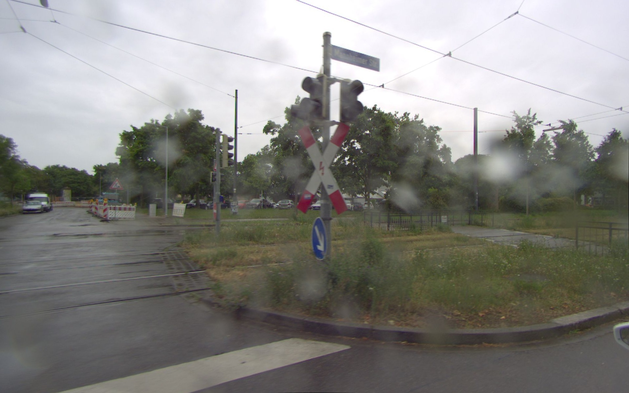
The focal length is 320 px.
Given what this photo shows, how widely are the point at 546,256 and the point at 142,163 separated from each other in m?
34.0

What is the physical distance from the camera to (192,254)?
752 centimetres

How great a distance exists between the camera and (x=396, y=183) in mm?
36552

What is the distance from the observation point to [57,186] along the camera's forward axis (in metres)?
79.7

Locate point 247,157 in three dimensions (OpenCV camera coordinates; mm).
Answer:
(-16541, -9350, 76406)

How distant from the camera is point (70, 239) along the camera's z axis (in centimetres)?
1044

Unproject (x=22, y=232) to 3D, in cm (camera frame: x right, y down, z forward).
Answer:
(-1176, 130, 1289)

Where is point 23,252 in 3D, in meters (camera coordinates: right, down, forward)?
(-7.45, 1.32, 8.18)

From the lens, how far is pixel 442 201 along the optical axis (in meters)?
33.9

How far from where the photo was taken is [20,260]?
726 centimetres

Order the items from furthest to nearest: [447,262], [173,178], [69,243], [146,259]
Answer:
[173,178]
[146,259]
[69,243]
[447,262]

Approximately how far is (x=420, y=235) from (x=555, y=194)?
4283 centimetres

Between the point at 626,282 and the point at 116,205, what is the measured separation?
27.1m

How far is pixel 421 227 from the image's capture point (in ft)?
50.5

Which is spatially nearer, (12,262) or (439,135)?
(12,262)

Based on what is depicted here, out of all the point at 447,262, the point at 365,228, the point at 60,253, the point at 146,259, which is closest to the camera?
the point at 447,262

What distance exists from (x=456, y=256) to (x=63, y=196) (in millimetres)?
92519

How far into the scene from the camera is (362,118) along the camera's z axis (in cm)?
437

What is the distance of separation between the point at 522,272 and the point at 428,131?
26.7m

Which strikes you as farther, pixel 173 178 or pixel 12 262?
pixel 173 178

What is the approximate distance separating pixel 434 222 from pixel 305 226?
7.14 m

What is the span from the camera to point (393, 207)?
110ft

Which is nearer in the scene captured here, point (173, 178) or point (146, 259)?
point (146, 259)
